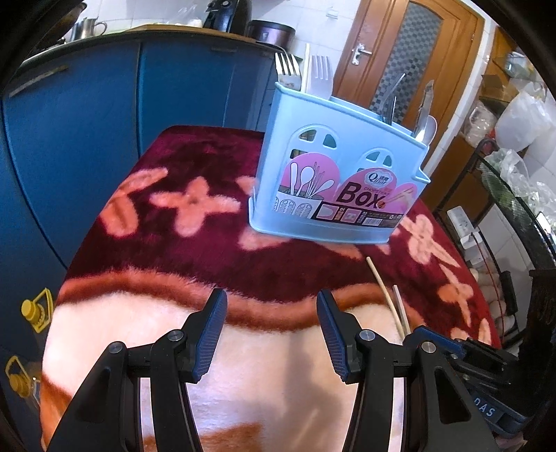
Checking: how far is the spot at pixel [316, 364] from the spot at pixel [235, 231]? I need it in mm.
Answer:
142 millimetres
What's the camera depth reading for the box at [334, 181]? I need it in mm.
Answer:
177 millimetres
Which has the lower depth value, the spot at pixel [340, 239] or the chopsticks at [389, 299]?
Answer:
the chopsticks at [389, 299]
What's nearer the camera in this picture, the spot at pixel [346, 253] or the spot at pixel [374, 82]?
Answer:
the spot at pixel [346, 253]
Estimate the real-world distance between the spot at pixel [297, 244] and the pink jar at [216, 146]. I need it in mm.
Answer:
not in frame
